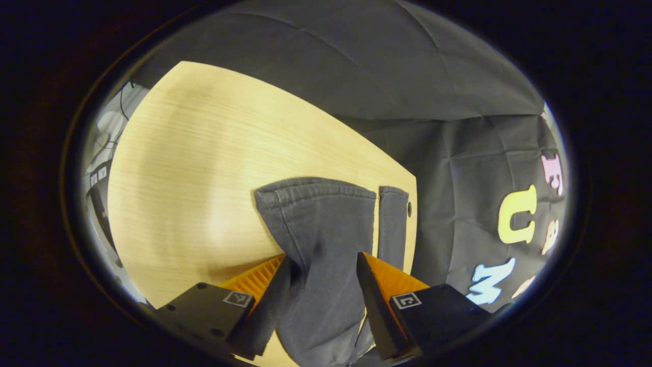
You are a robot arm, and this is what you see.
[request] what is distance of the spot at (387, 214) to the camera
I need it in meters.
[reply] 0.348
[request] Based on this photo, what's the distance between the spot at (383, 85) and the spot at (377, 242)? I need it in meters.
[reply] 0.875
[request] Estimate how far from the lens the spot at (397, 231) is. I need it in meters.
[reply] 0.396
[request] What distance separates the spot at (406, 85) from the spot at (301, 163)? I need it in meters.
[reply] 0.904
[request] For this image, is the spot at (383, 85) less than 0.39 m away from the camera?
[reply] no
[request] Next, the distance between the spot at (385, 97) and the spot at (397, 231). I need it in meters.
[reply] 0.851
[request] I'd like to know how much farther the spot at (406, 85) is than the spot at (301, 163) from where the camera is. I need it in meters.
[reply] 0.474
